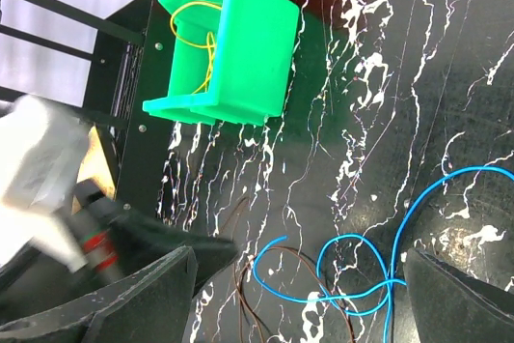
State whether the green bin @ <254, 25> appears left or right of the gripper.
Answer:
Left, no doubt.
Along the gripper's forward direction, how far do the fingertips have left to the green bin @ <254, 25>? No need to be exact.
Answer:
Approximately 23 cm.
